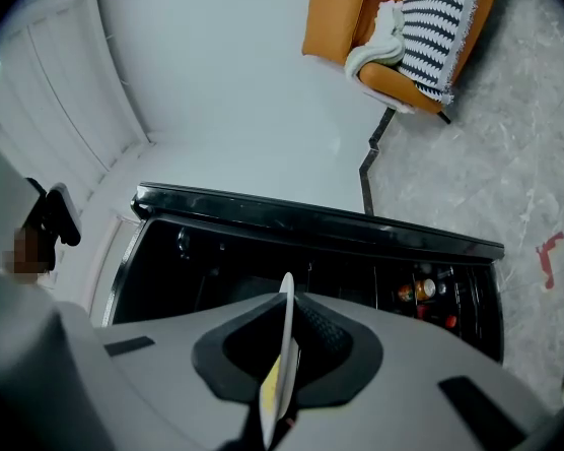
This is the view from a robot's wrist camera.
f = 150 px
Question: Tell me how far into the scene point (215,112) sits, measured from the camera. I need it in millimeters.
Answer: ~1207 mm

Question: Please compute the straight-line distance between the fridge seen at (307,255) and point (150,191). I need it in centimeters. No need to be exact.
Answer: ~33 cm

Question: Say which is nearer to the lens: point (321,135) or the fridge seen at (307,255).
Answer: the fridge seen at (307,255)

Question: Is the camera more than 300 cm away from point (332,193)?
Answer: no

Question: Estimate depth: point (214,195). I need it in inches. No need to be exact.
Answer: ~10 in

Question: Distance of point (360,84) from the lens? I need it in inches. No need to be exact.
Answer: ~18 in

